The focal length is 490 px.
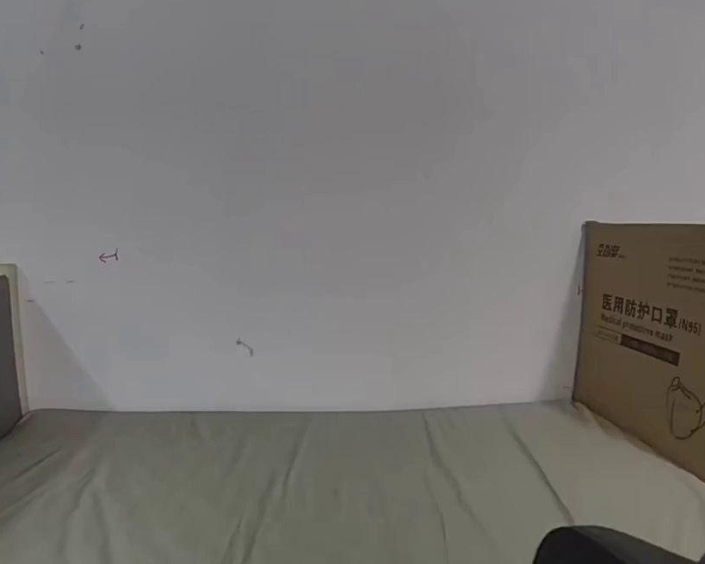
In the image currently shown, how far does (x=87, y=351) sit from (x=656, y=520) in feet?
4.122

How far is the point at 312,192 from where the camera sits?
45.11 inches

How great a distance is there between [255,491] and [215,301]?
0.502 m

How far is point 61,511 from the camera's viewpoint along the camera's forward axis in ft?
2.004

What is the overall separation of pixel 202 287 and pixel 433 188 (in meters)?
0.611

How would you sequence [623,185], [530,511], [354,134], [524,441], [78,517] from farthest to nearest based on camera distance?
[623,185], [354,134], [524,441], [530,511], [78,517]

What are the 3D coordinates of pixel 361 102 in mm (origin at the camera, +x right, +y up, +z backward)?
(34, 435, -1147)

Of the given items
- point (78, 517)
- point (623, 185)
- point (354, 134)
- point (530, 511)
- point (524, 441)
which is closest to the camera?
point (78, 517)

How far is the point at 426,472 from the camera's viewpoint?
87.1 centimetres

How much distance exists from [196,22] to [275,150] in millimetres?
382

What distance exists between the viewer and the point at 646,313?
104.6 cm

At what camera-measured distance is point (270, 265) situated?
114.3 centimetres

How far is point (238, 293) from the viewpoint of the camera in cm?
113.4

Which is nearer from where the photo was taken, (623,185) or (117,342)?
(117,342)

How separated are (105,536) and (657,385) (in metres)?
1.137

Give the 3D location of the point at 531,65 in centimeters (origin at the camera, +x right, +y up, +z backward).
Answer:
(50.4, 57.9, -121.5)

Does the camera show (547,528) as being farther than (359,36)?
No

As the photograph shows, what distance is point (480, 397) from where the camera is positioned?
1.279 meters

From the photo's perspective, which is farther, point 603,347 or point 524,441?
point 603,347

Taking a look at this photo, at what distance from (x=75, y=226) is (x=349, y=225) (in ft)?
2.188

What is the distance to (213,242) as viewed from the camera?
1112 mm

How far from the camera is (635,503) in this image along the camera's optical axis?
28.55 inches

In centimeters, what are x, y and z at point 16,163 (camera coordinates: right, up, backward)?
(-81.6, 31.1, -99.5)
